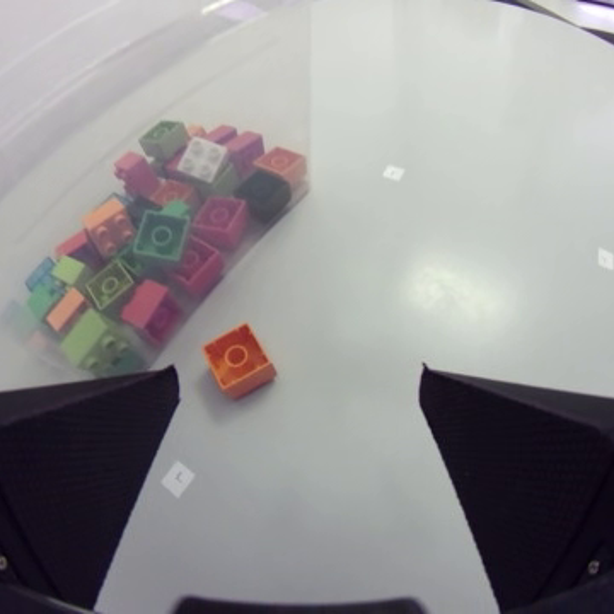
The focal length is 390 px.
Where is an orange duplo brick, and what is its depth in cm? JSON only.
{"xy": [239, 364], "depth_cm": 22.3}
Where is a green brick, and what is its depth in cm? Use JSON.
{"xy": [164, 139], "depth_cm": 16.4}
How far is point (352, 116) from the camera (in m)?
0.374
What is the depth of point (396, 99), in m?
0.386
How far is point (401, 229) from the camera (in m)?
0.277
